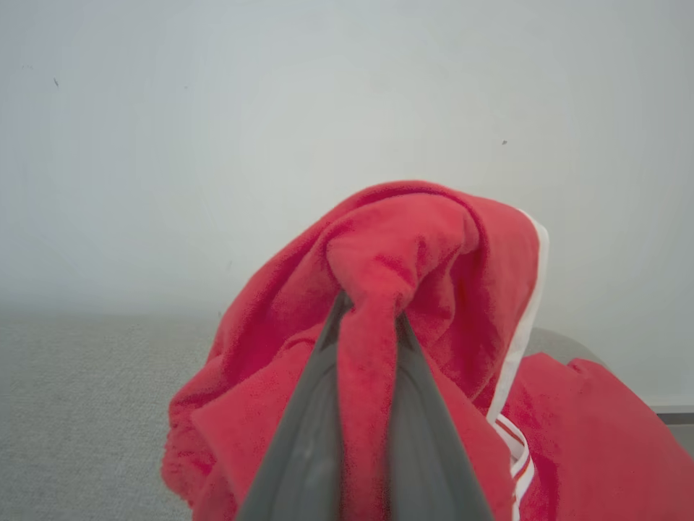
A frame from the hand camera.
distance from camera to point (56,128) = 20.4 in.
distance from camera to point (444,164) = 19.2 in.
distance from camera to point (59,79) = 19.3 in.
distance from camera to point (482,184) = 19.4 in.
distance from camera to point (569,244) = 20.2 in.
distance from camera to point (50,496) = 8.6 in.
